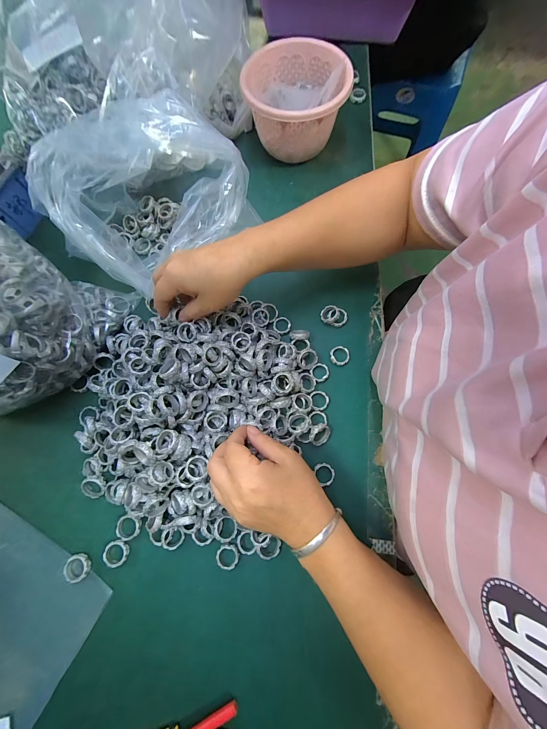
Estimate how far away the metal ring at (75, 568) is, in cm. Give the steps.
Edge pixels: (76, 553), (76, 583)
Actual size: about 3.2 cm
Apparent size = 583 - 553 = 30 px
Focal length: about 270 px
Distance from the camera = focal length * actual size / apparent size = 270 * 3.2 / 30 = 28.8 cm
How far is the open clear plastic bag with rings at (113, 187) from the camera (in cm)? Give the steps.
Edge pixels: (67, 247), (226, 136)
Actual size: about 24.2 cm
Apparent size = sqrt((226 - 67)^2 + (247 - 136)^2) = 194 px
Distance from the camera = focal length * actual size / apparent size = 270 * 24.2 / 194 = 33.7 cm
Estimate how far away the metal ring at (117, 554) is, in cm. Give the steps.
Edge pixels: (116, 539), (116, 568)
Actual size: about 3.1 cm
Apparent size = 568 - 539 = 29 px
Distance from the camera = focal length * actual size / apparent size = 270 * 3.1 / 29 = 28.9 cm
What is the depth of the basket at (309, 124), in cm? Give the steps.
Edge pixels: (296, 37), (296, 164)
Actual size: about 19.0 cm
Apparent size = 164 - 37 = 127 px
Distance from the camera = focal length * actual size / apparent size = 270 * 19.0 / 127 = 40.4 cm
